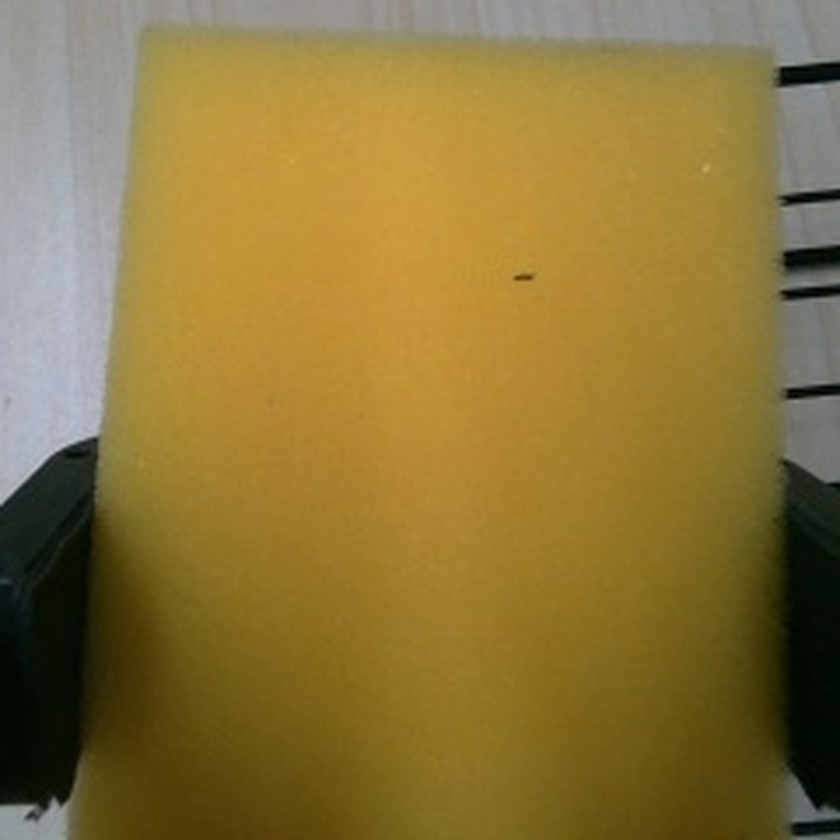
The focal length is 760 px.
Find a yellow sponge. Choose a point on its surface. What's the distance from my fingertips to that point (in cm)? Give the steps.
Where the fingertips would meet: pixel (395, 463), depth ≈ 11.2 cm
Yellow sponge: pixel (435, 607), depth ≈ 7.6 cm
Forward = object depth - fingertip depth = 7.6 - 11.2 = -3.6 cm
Right of the fingertips ≈ 0.1 cm
Down from the fingertips ≈ 1.2 cm
Distance = sqrt(forward^2 + right^2 + down^2) = sqrt((-3.6)^2 + 0.1^2 + 1.2^2) = 3.8 cm
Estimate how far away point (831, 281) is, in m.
0.172
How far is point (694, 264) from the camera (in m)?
0.076
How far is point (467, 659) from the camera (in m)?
0.076
